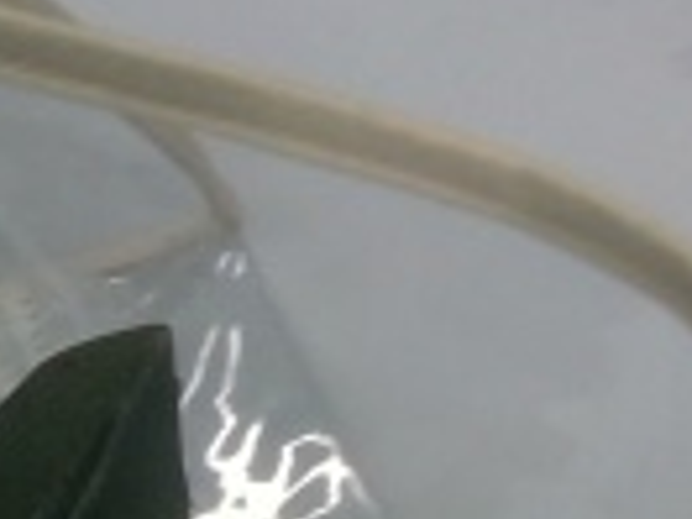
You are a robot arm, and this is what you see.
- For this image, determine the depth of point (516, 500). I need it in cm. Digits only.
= 33.4
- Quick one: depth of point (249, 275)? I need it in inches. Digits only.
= 13.9
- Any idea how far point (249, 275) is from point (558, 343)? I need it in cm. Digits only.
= 10.0
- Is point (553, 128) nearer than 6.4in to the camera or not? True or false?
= False
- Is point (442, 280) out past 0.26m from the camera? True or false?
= True
